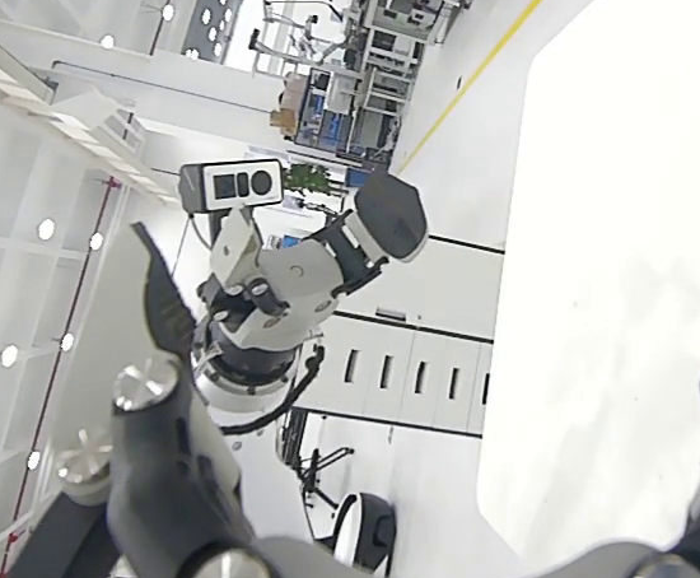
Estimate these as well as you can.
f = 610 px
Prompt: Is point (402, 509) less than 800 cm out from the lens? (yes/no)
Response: Yes

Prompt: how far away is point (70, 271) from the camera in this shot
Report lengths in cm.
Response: Around 776.2 cm

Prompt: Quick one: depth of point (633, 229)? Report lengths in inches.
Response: Around 18.6 in

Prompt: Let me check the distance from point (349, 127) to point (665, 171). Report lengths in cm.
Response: Around 640.1 cm

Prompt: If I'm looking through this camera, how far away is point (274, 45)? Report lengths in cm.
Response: Around 701.6 cm

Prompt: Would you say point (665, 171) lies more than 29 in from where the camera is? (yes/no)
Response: No

